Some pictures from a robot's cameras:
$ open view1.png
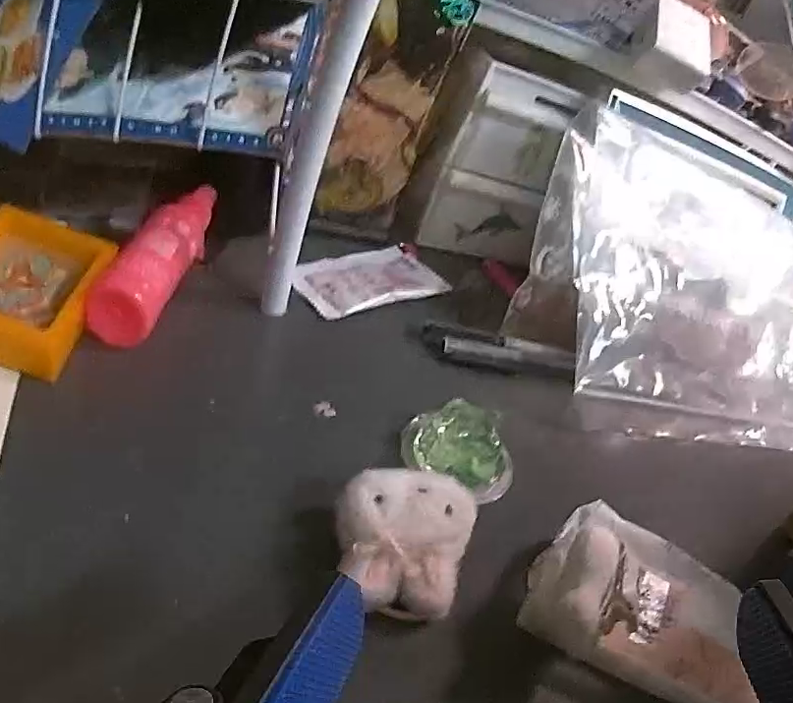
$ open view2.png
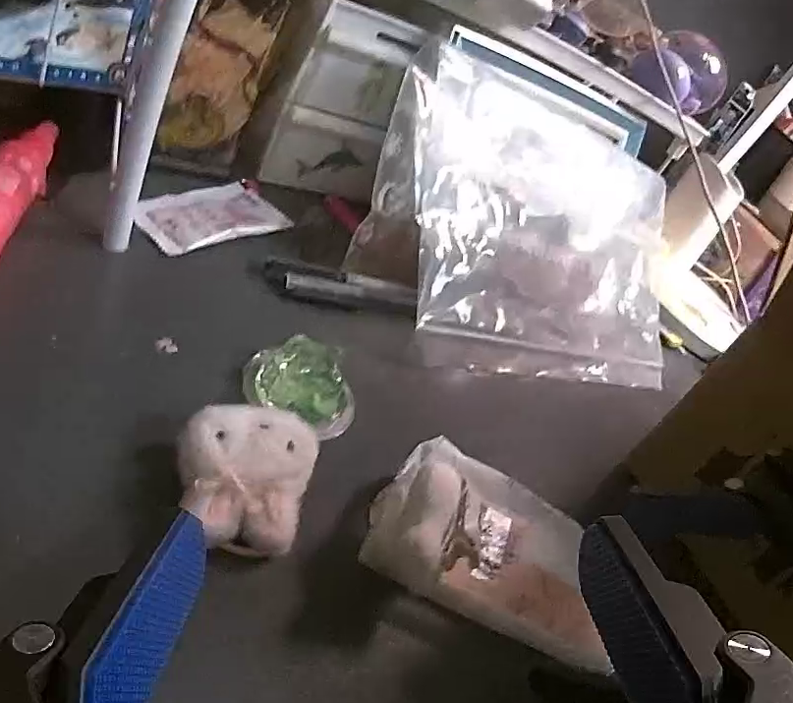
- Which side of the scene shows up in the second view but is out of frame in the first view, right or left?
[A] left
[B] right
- [B] right
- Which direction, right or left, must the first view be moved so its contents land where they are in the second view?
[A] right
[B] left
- [B] left
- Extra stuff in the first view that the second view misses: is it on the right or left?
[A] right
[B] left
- [B] left
